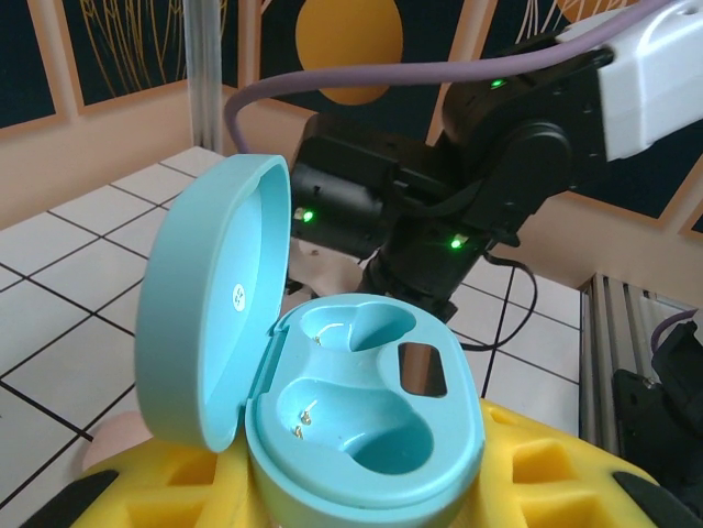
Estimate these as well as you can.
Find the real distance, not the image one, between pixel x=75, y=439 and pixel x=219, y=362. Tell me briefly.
Looks like 36.1 cm.
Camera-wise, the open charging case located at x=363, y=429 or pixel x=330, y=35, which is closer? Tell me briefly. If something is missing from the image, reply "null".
The open charging case located at x=363, y=429, I think.
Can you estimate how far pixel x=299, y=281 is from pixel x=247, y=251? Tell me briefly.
Close to 22.8 cm.
